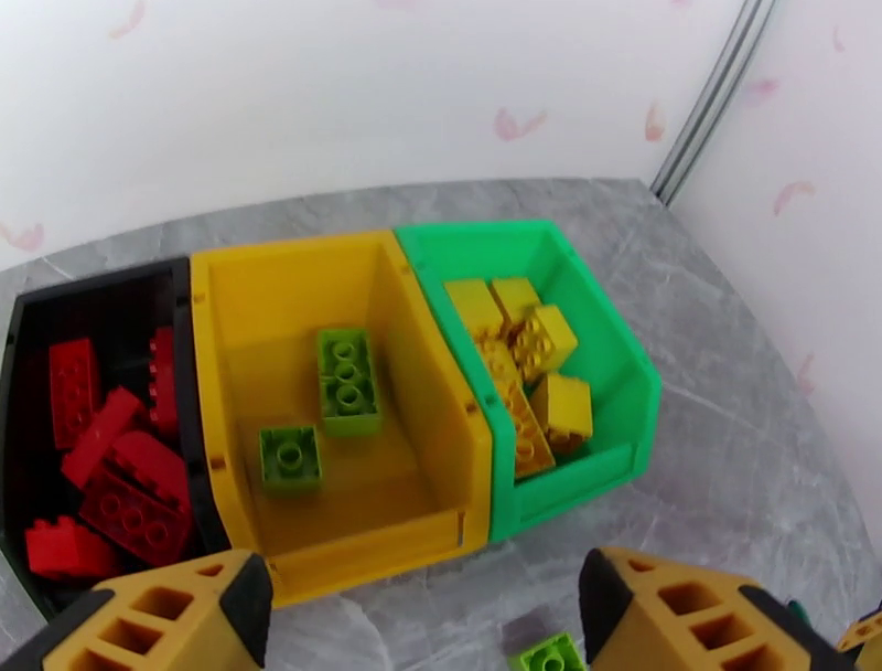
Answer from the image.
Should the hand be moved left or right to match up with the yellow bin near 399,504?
left
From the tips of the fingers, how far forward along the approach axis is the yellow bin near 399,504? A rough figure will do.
Around 12 cm forward.
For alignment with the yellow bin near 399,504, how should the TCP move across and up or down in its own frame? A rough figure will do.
Shift 2 cm left and 11 cm down.
